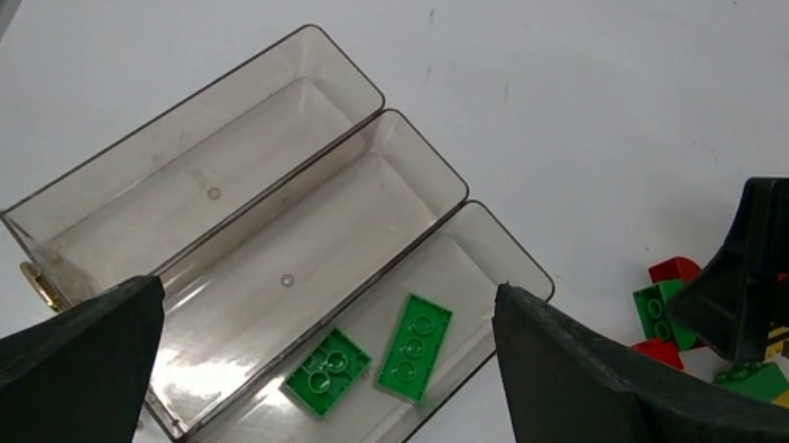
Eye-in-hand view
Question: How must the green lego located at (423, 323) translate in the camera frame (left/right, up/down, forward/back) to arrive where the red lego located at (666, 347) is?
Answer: 6.3 inches to the right, 0.6 inches down, 0.0 inches back

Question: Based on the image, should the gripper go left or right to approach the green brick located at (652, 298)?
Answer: Right

